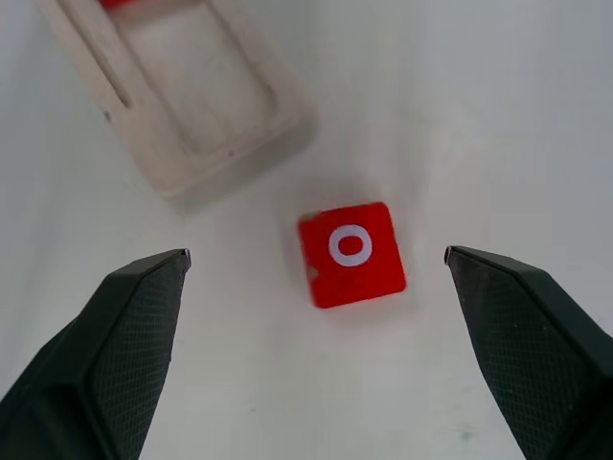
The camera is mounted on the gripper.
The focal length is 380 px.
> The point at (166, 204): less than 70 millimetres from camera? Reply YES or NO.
NO
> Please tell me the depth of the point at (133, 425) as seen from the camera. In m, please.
~0.069 metres
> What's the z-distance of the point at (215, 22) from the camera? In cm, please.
~15.7 centimetres
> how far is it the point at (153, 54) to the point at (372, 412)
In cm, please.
~16.4 centimetres
